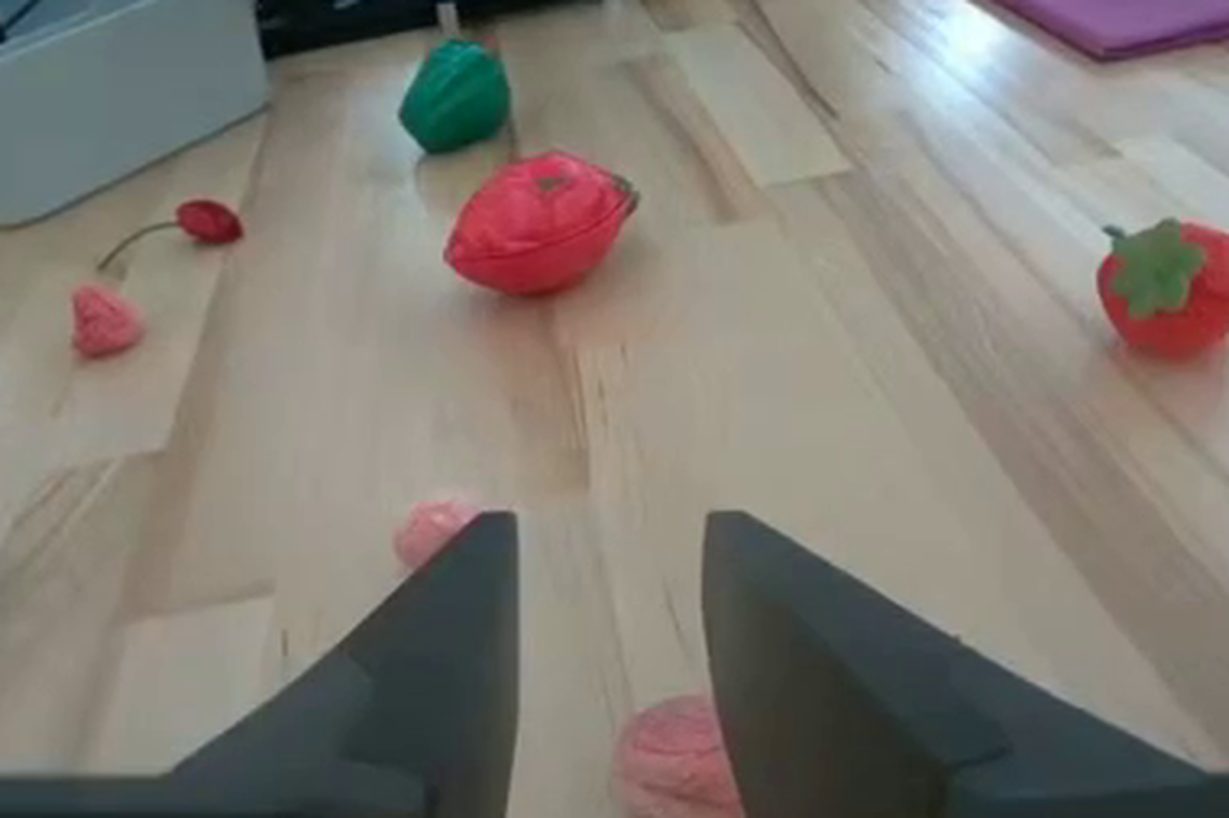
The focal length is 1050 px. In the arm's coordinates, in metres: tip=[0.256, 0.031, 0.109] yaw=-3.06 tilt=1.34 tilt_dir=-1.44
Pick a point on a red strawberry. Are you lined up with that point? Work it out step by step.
Red strawberry: pixel (1175, 273)
Spot straight below the gripper: below the image
Error right in the image ≈ 0.153 m
Error up in the image ≈ 0.174 m
Image right, in the arm's axes = (cos(yaw), sin(yaw)) = (cos(-3.06), sin(-3.06)) = (-0.997, -0.082)
Image up, in the arm's axes = (-sin(yaw), cos(yaw)) = (0.082, -0.997)
Move = error right · image right + error up · image up = 0.153 · (-0.997, -0.082) + 0.174 · (0.082, -0.997) = (-0.138, -0.186) m
Goal = tip + move = (0.256, 0.031) + (-0.138, -0.186) = (0.118, -0.155) m
Distance to move = √((-0.138)² + (-0.186)²) = 0.232 m
Lined up (within 0.02 m)? 0.232 ≥ 0.02, so no
